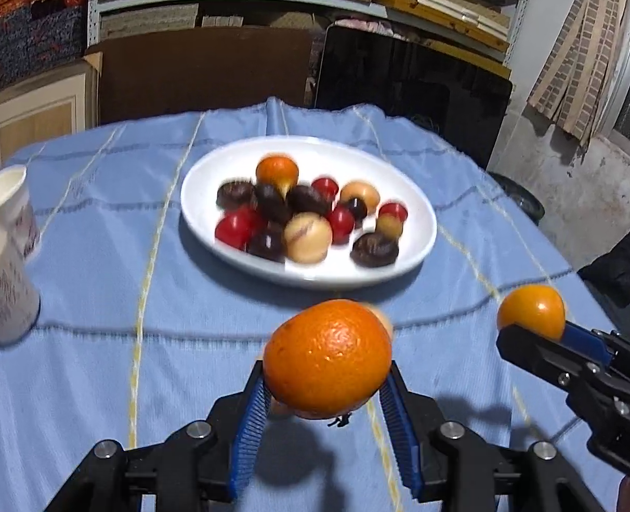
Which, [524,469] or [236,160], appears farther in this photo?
[236,160]

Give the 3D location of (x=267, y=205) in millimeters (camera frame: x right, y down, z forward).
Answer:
(-38, -41, 252)

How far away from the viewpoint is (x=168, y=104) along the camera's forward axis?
1.059 metres

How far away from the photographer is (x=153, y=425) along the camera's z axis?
0.522ft

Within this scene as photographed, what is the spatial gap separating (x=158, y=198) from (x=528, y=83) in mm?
1767

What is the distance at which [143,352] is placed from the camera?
0.193 m

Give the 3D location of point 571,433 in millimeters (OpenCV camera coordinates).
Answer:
(229, 149, 182)

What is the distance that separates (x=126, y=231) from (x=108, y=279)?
2.58 inches

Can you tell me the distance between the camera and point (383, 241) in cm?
27.2

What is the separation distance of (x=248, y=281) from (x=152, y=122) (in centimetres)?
42.1

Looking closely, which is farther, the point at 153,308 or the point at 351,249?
the point at 351,249

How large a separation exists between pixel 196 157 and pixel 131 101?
93.2cm

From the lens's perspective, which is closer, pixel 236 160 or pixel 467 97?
pixel 236 160

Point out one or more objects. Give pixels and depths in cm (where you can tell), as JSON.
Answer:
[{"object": "paper cup", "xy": [7, 209]}, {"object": "white oval plate", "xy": [412, 256], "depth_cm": 27.4}]

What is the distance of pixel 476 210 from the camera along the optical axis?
374mm

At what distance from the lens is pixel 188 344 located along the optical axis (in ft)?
0.672

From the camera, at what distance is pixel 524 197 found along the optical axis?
4.288 ft

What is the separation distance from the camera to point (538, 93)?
112.4cm
